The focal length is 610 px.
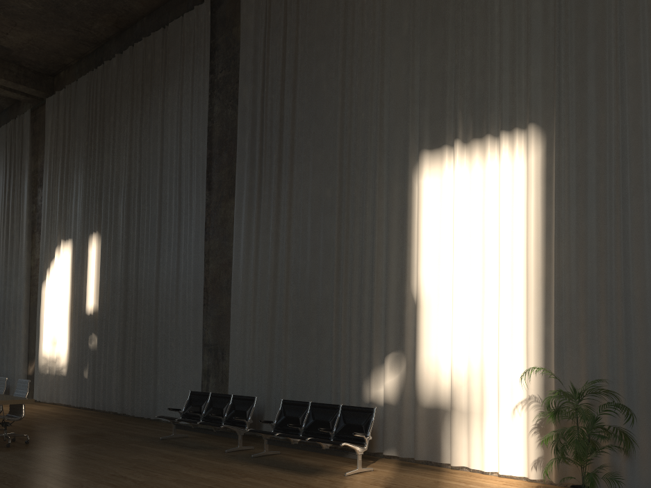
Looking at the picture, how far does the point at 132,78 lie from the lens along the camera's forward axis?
14.9 meters

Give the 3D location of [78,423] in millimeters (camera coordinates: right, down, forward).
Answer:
(-5058, 3663, 12118)

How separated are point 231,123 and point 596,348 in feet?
26.8

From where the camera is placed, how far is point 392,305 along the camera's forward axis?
8846mm

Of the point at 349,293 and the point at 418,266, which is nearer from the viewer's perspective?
the point at 418,266

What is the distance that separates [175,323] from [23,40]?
29.7 feet

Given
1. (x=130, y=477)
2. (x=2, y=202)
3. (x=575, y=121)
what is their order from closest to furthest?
(x=130, y=477)
(x=575, y=121)
(x=2, y=202)

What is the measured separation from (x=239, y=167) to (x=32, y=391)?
10.4 m

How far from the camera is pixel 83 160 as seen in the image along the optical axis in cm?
1617

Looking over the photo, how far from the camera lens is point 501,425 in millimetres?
7412

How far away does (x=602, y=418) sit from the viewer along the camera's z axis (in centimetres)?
670

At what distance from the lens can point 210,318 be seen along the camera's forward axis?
12.0m

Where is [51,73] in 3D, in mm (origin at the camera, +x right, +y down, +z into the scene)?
(-7802, -4797, 18201)

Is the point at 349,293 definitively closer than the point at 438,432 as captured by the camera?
No

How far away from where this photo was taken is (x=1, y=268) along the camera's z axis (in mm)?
19278

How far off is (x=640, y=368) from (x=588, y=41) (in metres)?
3.86

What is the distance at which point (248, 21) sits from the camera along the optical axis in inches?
478

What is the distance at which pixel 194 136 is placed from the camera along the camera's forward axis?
507 inches

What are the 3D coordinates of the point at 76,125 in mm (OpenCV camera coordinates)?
(-6567, -3093, 16710)

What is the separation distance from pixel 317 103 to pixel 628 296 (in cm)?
589

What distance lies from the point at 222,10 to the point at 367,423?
359 inches

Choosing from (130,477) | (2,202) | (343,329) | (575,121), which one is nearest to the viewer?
(130,477)

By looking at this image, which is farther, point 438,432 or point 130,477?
point 438,432
